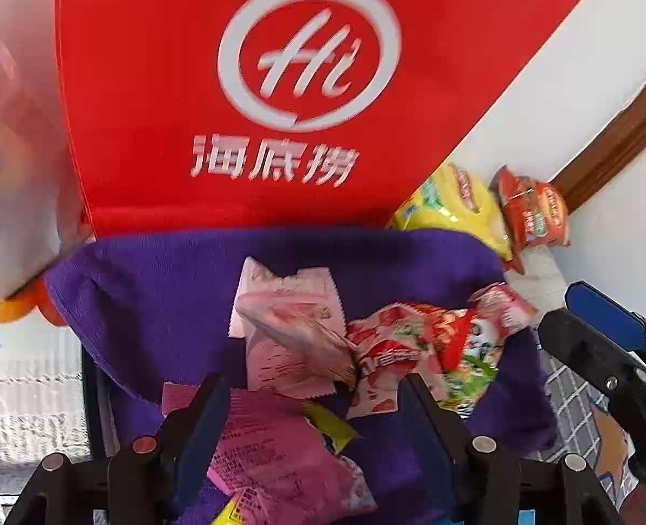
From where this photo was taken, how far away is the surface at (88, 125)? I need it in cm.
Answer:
Maybe 11.8 cm.
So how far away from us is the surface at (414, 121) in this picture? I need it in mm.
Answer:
I'd estimate 177 mm.
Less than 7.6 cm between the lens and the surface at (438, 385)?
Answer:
no
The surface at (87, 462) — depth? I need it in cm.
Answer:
About 6.0 cm.
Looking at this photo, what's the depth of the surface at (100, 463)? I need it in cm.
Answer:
About 6.1 cm.
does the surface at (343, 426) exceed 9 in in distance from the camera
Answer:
no
